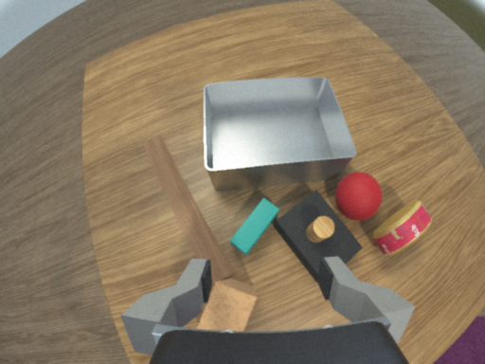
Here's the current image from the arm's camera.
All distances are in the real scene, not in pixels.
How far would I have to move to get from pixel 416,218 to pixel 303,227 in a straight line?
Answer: 144mm.
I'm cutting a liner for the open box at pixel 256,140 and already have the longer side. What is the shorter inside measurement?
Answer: 140mm.
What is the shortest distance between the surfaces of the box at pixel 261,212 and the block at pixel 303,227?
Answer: 4mm.
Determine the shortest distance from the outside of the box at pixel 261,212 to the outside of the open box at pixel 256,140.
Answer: 27mm.
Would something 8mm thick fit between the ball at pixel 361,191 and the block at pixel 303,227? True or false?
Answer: True.
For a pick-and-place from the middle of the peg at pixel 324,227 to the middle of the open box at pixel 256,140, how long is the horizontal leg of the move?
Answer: 155mm.
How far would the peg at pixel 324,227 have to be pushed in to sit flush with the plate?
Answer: 34mm.
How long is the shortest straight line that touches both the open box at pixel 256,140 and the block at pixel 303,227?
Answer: 25mm.
